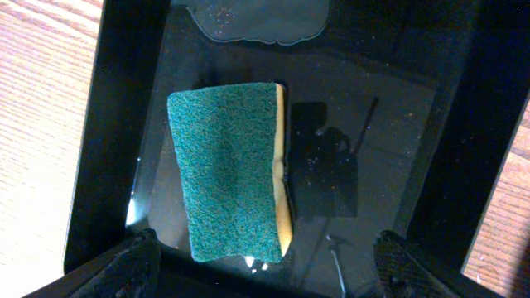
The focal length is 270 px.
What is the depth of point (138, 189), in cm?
17.3
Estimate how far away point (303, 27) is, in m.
0.152
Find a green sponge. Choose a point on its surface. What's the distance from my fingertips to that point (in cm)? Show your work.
Where the fingertips would meet: pixel (264, 244), depth ≈ 9.5 cm
Green sponge: pixel (225, 117), depth ≈ 13.3 cm
Forward = object depth − fingertip depth = 13.3 − 9.5 = 3.8 cm
Right of the fingertips ≈ -1.9 cm
Down from the fingertips ≈ -5.0 cm
Distance = √(forward² + right² + down²) = √(3.8² + (-1.9)² + (-5.0)²) = 6.6 cm
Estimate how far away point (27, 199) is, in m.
0.187
